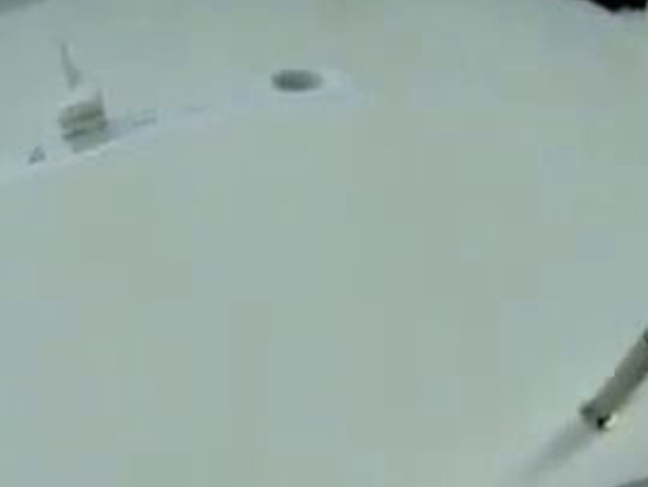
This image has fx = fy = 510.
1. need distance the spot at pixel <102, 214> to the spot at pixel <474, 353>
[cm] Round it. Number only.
22
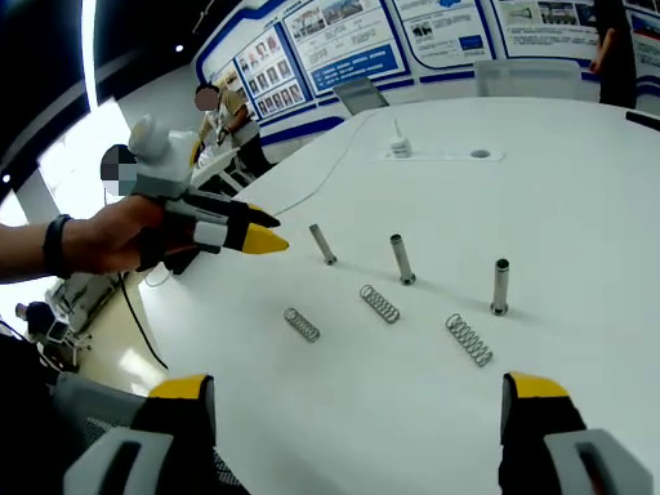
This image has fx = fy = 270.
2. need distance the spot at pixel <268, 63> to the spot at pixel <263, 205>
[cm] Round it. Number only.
305
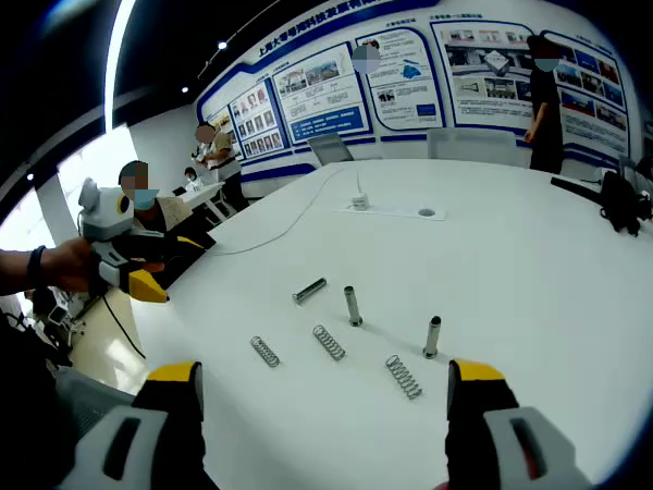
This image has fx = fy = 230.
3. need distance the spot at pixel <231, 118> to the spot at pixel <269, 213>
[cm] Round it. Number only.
351
